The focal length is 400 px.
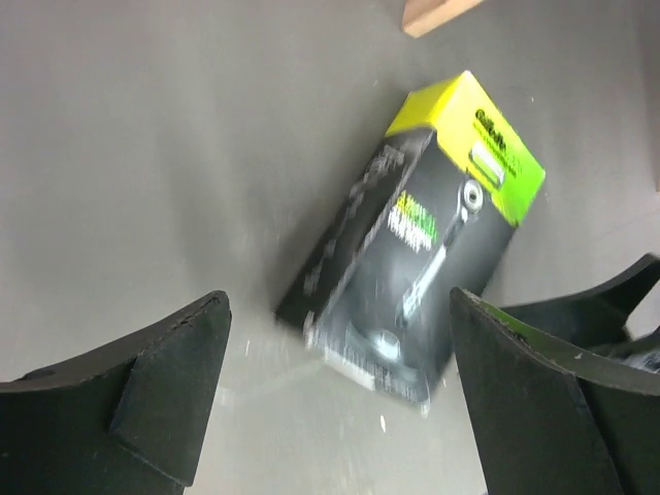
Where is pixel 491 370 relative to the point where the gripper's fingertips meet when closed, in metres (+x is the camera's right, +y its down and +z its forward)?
(0.041, 0.014, -0.042)

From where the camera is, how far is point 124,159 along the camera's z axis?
0.202 m

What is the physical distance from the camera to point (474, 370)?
12.1 centimetres

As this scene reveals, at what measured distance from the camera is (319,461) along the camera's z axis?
0.881 feet

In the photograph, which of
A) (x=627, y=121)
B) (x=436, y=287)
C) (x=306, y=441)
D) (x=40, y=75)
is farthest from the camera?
(x=627, y=121)

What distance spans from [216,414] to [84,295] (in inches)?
3.86

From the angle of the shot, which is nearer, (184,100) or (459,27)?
(184,100)

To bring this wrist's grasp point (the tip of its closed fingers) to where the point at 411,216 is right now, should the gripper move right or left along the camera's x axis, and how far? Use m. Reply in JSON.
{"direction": "right", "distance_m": 0.042}

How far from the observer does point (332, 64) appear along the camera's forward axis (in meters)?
0.253

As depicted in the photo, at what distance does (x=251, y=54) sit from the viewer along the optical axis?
0.747 ft

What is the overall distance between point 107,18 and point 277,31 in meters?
0.089

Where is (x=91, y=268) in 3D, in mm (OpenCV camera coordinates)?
(-121, 10, 198)

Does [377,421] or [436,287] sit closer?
[436,287]

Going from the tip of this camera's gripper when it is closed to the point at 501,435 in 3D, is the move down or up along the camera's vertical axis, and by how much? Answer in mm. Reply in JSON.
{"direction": "down", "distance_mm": 28}

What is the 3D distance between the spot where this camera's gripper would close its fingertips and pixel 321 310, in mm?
56

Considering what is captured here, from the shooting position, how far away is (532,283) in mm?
363

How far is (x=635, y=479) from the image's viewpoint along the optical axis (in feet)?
0.194

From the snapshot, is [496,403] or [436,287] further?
[436,287]

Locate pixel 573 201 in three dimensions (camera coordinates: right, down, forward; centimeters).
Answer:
(23.0, -4.5, 38.5)

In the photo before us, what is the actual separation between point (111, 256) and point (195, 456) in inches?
4.94

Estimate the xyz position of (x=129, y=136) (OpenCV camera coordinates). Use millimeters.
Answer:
(-104, -56, 202)

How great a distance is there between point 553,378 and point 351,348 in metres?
0.142

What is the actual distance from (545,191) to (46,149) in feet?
1.214

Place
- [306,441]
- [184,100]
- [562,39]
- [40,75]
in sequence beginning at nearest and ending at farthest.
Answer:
1. [40,75]
2. [184,100]
3. [306,441]
4. [562,39]

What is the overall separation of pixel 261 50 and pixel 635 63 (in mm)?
415

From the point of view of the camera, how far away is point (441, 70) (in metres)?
0.296

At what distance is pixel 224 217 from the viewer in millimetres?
228
